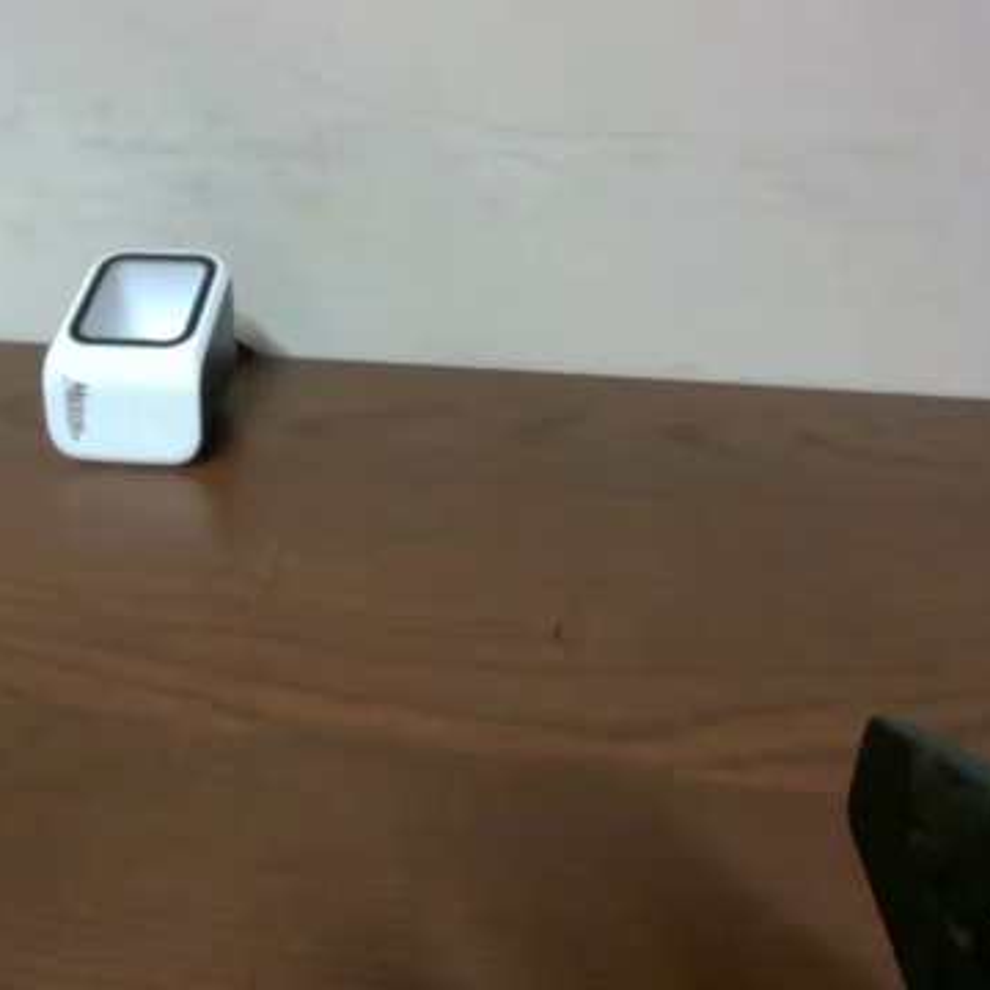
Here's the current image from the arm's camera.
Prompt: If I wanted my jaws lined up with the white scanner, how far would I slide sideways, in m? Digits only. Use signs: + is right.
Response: -0.128

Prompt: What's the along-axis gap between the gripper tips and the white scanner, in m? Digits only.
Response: 0.384

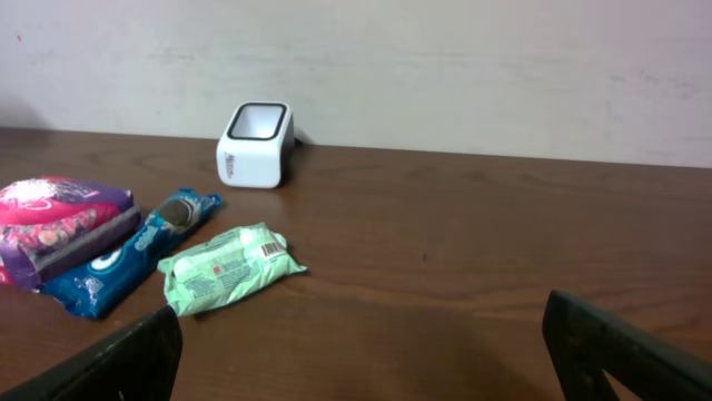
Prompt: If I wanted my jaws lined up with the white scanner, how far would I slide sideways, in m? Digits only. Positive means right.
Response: -0.128

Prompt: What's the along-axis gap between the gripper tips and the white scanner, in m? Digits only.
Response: 0.386

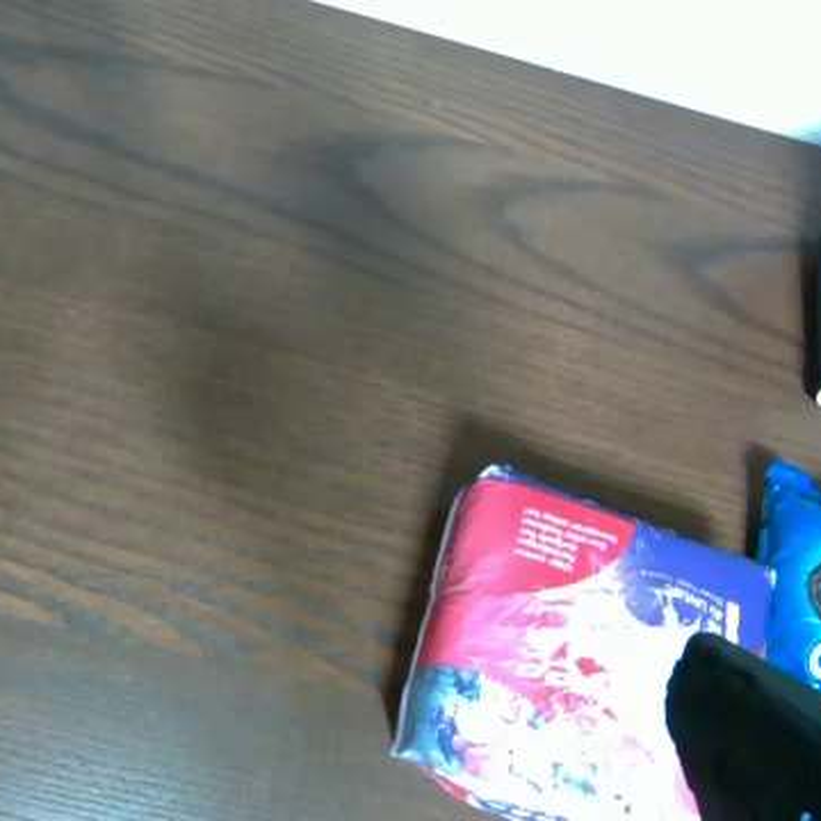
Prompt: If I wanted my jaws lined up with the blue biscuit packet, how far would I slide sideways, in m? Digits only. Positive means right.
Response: +0.231

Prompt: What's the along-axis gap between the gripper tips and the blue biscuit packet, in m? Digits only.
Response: 0.210

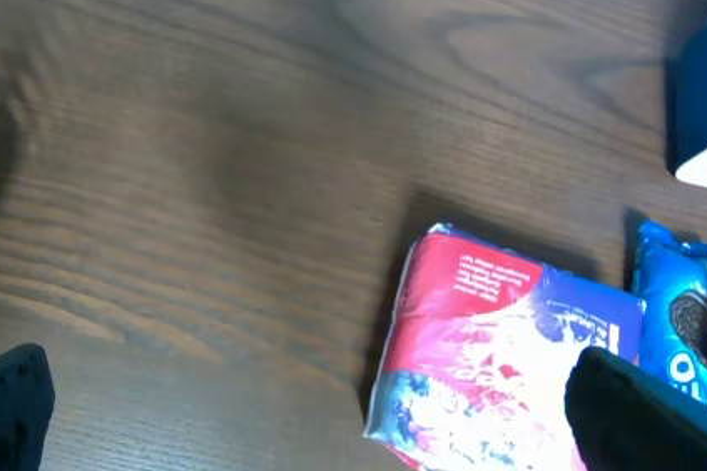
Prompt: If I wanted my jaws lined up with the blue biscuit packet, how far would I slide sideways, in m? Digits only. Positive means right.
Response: +0.231

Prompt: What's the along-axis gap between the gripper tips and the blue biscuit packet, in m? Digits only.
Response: 0.210

